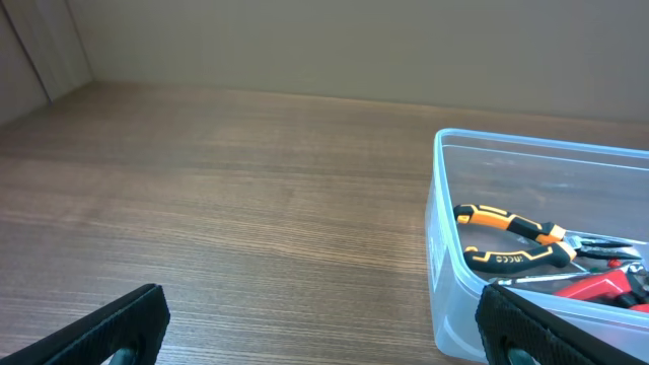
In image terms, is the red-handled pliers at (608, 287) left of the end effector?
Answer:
No
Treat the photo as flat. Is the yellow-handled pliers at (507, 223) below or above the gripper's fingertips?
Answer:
Above
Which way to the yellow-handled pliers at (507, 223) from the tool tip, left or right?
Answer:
Right
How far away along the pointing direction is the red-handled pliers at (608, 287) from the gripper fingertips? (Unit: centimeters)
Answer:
Around 13 cm
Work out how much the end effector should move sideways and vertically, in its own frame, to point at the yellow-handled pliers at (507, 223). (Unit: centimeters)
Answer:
18 cm to the right, 11 cm down
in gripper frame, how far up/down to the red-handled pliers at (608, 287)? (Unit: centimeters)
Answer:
12 cm down
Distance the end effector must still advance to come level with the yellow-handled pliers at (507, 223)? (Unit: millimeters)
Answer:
Around 209 mm
